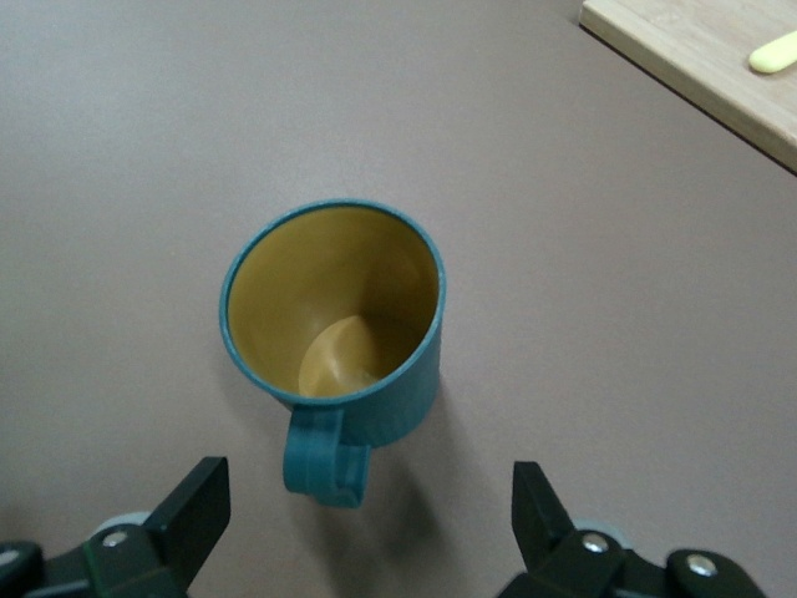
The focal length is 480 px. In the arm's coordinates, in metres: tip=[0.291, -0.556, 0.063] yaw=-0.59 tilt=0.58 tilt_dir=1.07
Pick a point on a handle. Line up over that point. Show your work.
Handle: at (321, 467)
Going straight down, the gripper lands at: (390, 506)
Error right in the image: about -0.015 m
Error up in the image: about 0.004 m
Image right, in the arm's axes = (cos(yaw), sin(yaw)) = (cos(-0.59), sin(-0.59)) = (0.831, -0.556)
Image up, in the arm's axes = (-sin(yaw), cos(yaw)) = (0.556, 0.831)
Move = error right * image right + error up * image up = -0.015 * (0.831, -0.556) + 0.004 * (0.556, 0.831) = (-0.010, 0.012) m
New position = tip + move = (0.291, -0.556) + (-0.010, 0.012) = (0.281, -0.544) m
Distance to move = sqrt((-0.010)^2 + 0.012^2) = 0.016 m
Lined up before moving (within 0.02 m)? 0.016 < 0.02, so yes
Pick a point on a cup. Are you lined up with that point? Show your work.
Cup: at (330, 310)
Going straight down, the gripper lands at: (390, 506)
Error right in the image: about -0.029 m
Error up in the image: about 0.096 m
Image right, in the arm's axes = (cos(yaw), sin(yaw)) = (cos(-0.59), sin(-0.59)) = (0.831, -0.556)
Image up, in the arm's axes = (-sin(yaw), cos(yaw)) = (0.556, 0.831)
Move = error right * image right + error up * image up = -0.029 * (0.831, -0.556) + 0.096 * (0.556, 0.831) = (0.029, 0.096) m
New position = tip + move = (0.291, -0.556) + (0.029, 0.096) = (0.320, -0.460) m
Distance to move = sqrt(0.029^2 + 0.096^2) = 0.100 m
Lined up (within 0.02 m)? 0.100 >= 0.02, so no
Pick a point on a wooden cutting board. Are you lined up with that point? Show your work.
Wooden cutting board: at (695, 44)
Going straight down, the gripper lands at: (390, 506)
Error right in the image: about 0.222 m
Error up in the image: about 0.299 m
Image right, in the arm's axes = (cos(yaw), sin(yaw)) = (cos(-0.59), sin(-0.59)) = (0.831, -0.556)
Image up, in the arm's axes = (-sin(yaw), cos(yaw)) = (0.556, 0.831)
Move = error right * image right + error up * image up = 0.222 * (0.831, -0.556) + 0.299 * (0.556, 0.831) = (0.351, 0.125) m
New position = tip + move = (0.291, -0.556) + (0.351, 0.125) = (0.642, -0.431) m
Distance to move = sqrt(0.351^2 + 0.125^2) = 0.373 m
Lined up (within 0.02 m)? 0.373 >= 0.02, so no
